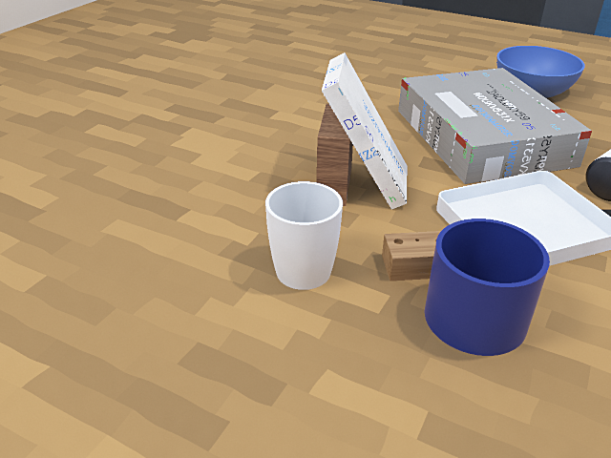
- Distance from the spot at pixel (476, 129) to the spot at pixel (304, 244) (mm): 314
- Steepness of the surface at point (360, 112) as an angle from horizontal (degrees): 60
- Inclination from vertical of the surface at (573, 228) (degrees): 90
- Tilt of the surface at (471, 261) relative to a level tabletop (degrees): 90
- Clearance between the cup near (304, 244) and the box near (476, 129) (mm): 216
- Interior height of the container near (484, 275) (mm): 74
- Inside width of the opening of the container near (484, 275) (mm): 81
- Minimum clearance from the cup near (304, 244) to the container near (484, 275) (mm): 86
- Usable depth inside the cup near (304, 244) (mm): 72
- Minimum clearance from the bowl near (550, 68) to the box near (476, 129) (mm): 11
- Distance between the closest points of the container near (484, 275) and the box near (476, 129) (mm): 180
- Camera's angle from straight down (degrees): 54
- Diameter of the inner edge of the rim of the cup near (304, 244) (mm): 63
